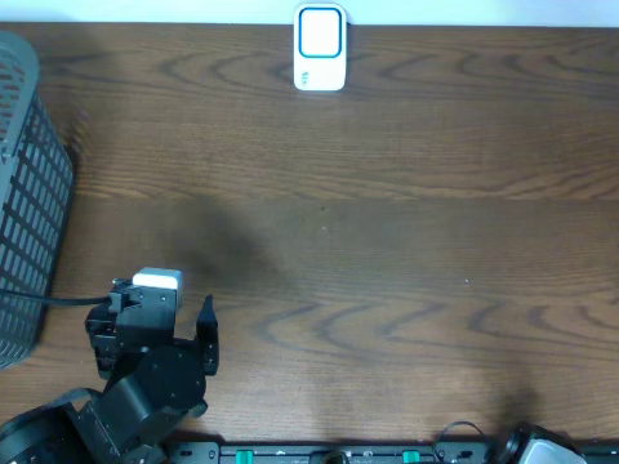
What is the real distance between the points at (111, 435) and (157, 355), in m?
0.07
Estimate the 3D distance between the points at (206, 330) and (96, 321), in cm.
11.0
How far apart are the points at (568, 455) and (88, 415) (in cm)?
50.9
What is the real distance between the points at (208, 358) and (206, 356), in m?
0.004
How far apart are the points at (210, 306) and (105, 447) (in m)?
0.20
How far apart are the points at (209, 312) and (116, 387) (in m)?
0.18
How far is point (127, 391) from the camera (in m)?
0.43
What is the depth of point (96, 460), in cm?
46.8
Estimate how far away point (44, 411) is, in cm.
46.8
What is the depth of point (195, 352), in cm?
56.7
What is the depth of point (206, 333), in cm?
58.9
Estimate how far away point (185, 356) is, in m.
0.48
